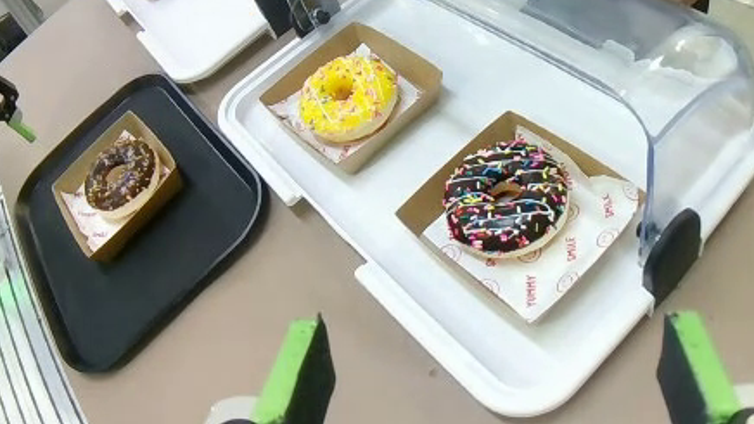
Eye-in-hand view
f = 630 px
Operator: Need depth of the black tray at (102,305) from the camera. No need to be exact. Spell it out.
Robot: Twenty inches
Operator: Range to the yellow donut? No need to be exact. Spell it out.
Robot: Twenty-two inches
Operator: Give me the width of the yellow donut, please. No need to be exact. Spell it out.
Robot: Four inches
